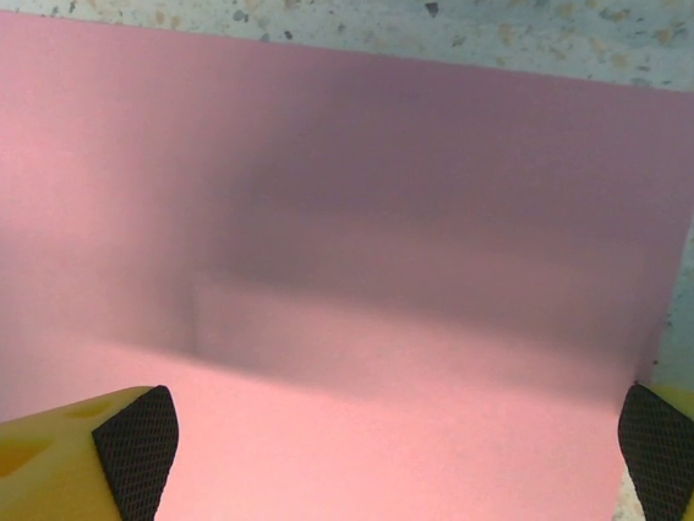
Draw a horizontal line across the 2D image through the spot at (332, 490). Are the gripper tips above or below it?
above
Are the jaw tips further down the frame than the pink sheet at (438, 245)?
yes
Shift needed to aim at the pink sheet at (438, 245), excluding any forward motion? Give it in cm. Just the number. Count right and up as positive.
(+0.8, +2.7)
